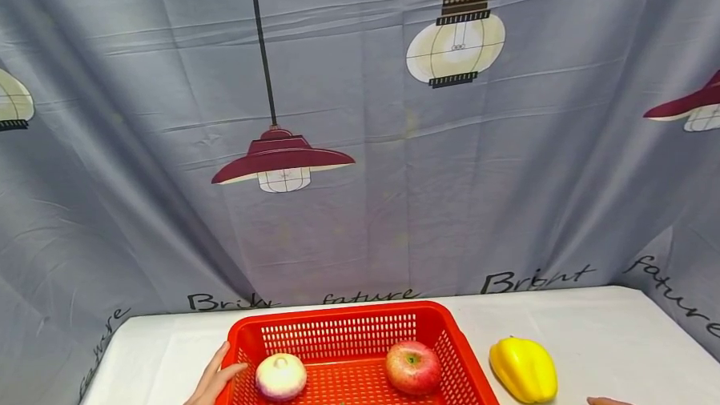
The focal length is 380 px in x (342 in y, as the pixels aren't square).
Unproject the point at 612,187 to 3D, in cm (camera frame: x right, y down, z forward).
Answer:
(38.4, -2.8, 65.9)

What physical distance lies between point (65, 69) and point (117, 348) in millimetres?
555

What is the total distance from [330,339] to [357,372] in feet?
0.222

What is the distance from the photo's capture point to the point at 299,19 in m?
0.413

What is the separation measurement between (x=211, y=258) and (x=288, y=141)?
286 mm

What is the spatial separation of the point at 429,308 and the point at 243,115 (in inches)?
16.86

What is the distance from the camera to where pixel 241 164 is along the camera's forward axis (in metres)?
0.507

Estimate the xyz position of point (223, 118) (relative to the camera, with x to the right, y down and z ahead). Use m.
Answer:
(-0.176, -0.120, 0.459)

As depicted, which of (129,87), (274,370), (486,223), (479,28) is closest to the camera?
(129,87)

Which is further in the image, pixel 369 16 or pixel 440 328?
pixel 440 328

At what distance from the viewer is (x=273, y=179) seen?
0.536 metres

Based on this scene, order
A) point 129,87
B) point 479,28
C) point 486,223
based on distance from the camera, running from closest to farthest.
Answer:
point 129,87, point 479,28, point 486,223

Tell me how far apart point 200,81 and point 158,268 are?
0.385 meters

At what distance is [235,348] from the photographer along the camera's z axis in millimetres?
560

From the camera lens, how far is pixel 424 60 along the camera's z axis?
0.483 metres

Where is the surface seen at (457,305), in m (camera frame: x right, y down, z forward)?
(0.179, 0.215, 0.768)

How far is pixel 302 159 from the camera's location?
528 mm

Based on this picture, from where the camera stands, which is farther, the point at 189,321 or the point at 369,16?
the point at 189,321

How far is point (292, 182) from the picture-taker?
0.549 meters

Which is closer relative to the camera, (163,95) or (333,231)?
(163,95)

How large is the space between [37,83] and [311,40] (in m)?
0.323

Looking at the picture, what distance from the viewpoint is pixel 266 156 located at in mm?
513

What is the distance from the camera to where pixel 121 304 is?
671 millimetres
